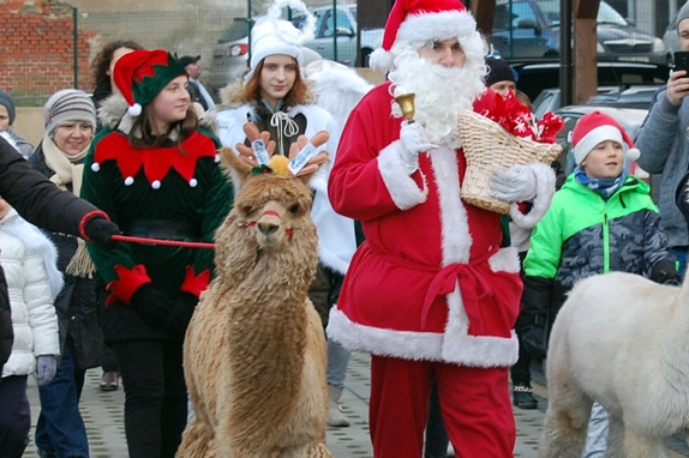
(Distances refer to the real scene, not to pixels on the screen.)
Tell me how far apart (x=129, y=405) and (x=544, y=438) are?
1639mm

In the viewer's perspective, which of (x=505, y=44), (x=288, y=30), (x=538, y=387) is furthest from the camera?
(x=505, y=44)

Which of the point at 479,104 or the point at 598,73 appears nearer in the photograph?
the point at 479,104

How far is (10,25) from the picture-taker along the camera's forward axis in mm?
33664

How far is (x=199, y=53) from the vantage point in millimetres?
33585

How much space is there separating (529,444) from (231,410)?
3.55 meters

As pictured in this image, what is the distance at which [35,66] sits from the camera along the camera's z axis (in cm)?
3265

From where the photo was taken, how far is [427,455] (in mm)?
7366

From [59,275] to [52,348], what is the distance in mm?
434

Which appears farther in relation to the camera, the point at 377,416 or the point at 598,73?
the point at 598,73

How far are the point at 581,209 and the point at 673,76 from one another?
34.7 inches

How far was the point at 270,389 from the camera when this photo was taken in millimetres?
5717

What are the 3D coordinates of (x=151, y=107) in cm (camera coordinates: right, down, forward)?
(-76, -48, 702)

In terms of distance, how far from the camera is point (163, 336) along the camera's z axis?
7017mm

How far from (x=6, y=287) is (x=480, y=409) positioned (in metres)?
1.76

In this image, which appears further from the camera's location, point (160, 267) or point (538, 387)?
point (538, 387)

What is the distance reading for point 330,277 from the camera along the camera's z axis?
911 centimetres

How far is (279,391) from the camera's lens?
573 cm

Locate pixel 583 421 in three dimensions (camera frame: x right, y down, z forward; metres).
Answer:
(0.90, 0.73, 6.73)

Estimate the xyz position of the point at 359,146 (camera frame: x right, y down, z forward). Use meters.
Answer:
(0.05, -0.29, 6.32)

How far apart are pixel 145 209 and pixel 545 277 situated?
186 centimetres

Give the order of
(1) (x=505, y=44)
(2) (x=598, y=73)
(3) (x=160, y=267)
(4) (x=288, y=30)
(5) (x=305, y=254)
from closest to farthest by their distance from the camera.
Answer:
(5) (x=305, y=254) → (3) (x=160, y=267) → (4) (x=288, y=30) → (2) (x=598, y=73) → (1) (x=505, y=44)

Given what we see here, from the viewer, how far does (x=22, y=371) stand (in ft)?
23.5
